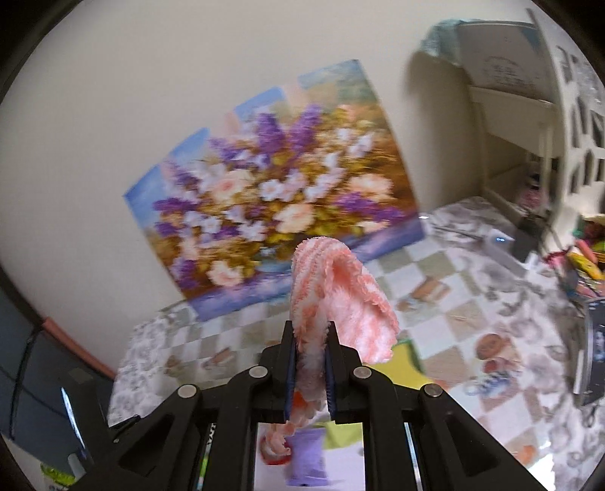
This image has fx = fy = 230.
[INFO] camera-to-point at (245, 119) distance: 356 mm
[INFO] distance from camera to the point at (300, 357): 101 mm
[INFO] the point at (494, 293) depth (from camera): 299 mm
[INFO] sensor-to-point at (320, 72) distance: 311 mm
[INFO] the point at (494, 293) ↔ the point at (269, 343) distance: 435 mm
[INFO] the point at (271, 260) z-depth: 483 mm
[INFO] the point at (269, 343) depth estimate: 440 mm
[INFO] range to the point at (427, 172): 460 mm
